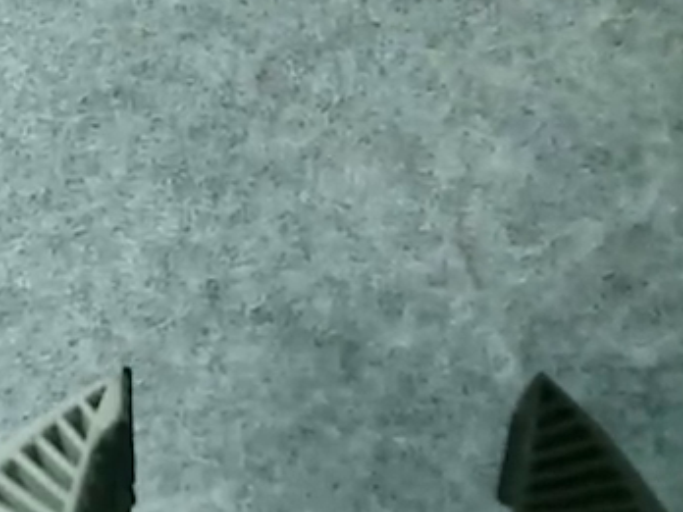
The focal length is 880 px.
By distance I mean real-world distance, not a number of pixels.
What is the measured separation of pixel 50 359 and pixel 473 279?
87 millimetres

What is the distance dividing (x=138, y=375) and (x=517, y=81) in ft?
0.32

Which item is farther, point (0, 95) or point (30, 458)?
point (0, 95)

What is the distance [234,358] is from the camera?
17.6 cm

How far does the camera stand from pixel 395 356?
17.5 cm

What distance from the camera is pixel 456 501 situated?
16.8cm

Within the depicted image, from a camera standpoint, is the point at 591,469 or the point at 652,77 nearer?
the point at 591,469

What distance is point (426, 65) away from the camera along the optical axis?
0.19 metres

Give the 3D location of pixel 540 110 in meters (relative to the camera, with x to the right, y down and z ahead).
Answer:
(0.039, -0.029, 0.184)

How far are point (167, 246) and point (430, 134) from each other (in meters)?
0.06

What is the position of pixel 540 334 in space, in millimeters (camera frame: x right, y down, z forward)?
(38, 15, 176)

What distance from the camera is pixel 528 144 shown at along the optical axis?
0.601ft

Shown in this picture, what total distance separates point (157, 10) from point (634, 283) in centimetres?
11.5

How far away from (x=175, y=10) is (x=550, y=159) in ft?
0.28

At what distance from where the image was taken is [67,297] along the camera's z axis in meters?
0.18

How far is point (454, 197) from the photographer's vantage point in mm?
182

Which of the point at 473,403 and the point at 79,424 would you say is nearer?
the point at 79,424

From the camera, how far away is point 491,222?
0.18 meters

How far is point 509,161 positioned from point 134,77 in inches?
3.21

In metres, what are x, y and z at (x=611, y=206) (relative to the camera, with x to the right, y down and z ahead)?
(0.052, -0.009, 0.180)

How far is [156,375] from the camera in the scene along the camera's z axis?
0.17 metres
